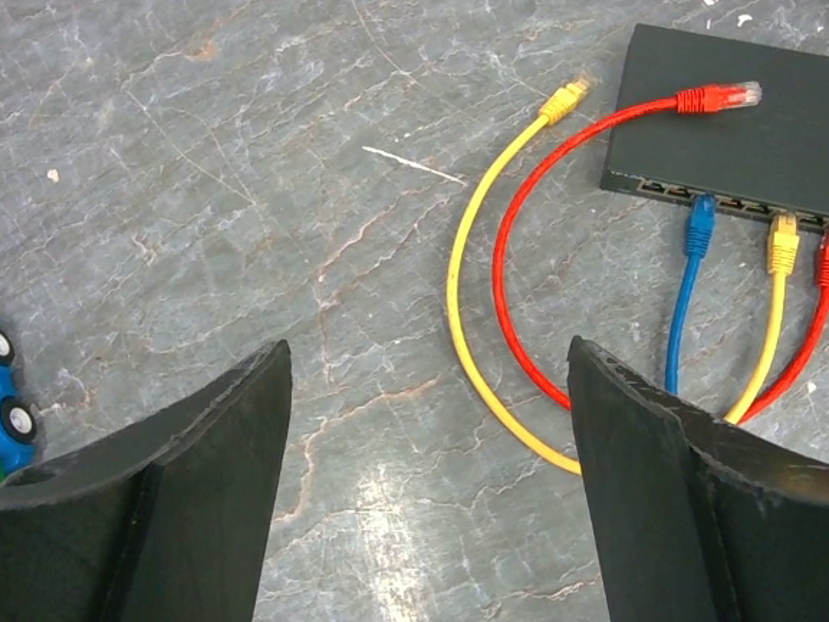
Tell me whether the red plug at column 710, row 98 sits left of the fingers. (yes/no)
No
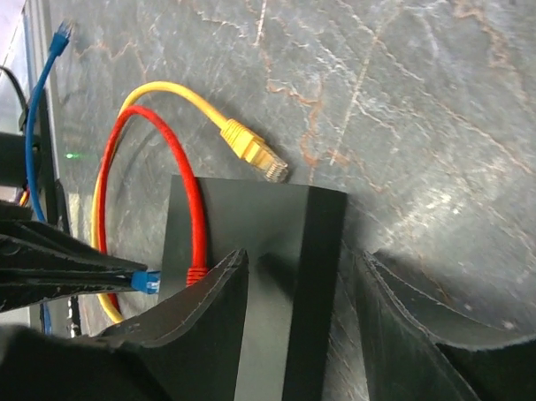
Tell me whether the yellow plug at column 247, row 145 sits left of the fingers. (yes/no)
Yes
